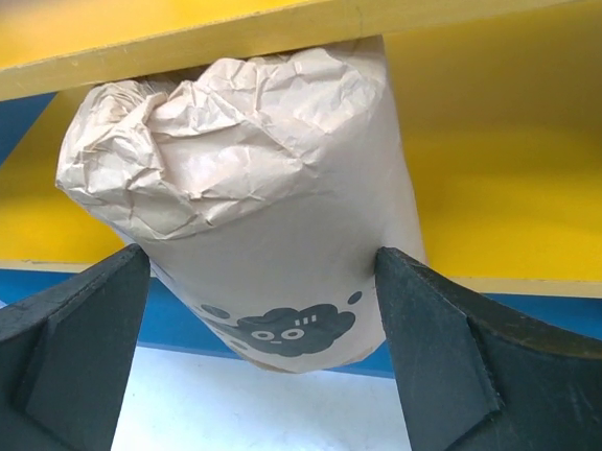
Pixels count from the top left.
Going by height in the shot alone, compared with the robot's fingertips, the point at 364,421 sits lower.
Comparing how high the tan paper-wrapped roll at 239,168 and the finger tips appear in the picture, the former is higher.
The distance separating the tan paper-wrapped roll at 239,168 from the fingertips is 52 millimeters.
